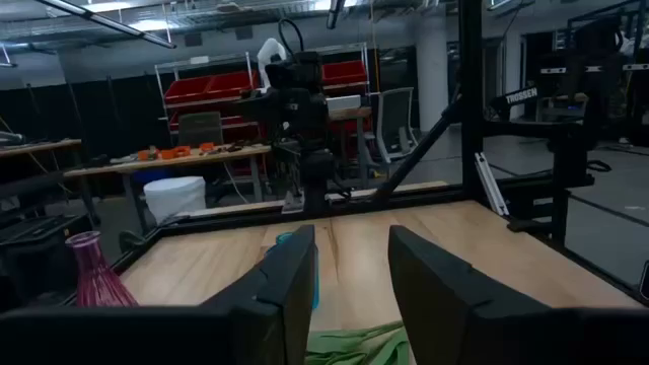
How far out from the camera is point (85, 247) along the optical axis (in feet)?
1.172

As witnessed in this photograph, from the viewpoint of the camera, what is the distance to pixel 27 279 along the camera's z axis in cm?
192.6

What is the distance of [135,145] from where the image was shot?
4044 millimetres

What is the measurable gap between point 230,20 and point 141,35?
47.60 inches

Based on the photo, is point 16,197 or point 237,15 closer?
point 16,197

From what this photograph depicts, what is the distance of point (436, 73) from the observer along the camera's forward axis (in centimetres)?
480.7

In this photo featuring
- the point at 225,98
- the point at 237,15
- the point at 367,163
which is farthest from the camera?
the point at 237,15

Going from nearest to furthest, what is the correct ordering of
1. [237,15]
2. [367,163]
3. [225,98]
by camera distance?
[367,163]
[225,98]
[237,15]

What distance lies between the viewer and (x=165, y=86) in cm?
415.1

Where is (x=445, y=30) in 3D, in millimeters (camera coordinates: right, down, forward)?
(1733, -2250, 4750)

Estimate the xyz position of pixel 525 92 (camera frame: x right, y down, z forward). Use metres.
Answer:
(0.471, -0.219, 0.771)

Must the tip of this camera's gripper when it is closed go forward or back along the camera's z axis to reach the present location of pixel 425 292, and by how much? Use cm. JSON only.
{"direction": "back", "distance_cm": 3.4}

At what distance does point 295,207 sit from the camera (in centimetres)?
77.8

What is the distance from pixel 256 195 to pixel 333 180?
239.9 centimetres

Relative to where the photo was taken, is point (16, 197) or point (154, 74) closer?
point (16, 197)

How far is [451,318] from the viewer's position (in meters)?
0.065

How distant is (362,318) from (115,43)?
18.421 feet

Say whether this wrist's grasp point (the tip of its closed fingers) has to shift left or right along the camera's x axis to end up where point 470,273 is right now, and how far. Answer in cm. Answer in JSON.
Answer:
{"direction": "right", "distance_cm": 2.1}

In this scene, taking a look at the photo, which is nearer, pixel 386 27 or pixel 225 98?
pixel 225 98

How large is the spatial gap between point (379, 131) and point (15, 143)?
12.326 ft

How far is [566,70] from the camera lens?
62.2 centimetres

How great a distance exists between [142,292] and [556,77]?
0.858 metres

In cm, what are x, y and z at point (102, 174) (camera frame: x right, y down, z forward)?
(-193.6, -9.1, 281.8)

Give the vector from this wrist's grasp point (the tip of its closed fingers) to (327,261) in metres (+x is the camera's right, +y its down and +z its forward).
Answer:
(-0.009, 0.108, 0.442)

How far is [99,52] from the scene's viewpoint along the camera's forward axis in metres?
4.592

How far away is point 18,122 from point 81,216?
9.551ft

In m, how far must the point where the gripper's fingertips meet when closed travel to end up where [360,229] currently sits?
0.562
